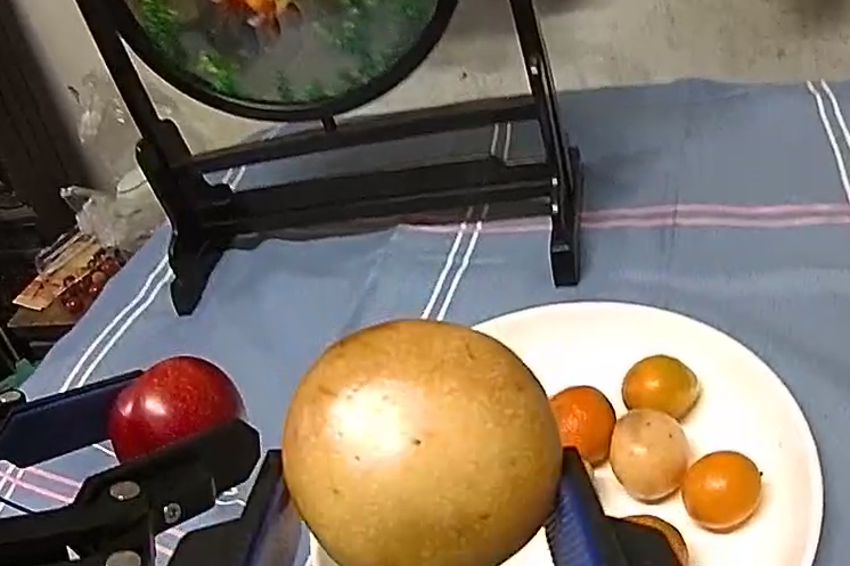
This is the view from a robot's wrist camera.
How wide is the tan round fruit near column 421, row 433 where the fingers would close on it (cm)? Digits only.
4.2
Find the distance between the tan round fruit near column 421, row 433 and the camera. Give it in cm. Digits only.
9.8
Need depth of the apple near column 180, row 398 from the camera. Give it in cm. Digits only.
17.9
